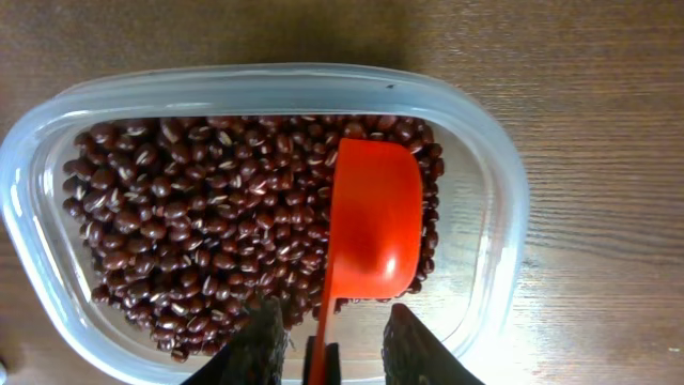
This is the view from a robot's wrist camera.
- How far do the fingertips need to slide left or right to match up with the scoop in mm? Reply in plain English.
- Should be 11 mm to the right.
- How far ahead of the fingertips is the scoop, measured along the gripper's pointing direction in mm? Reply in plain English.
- Roughly 20 mm ahead of the tips.
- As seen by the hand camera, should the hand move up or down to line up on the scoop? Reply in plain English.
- Shift up.
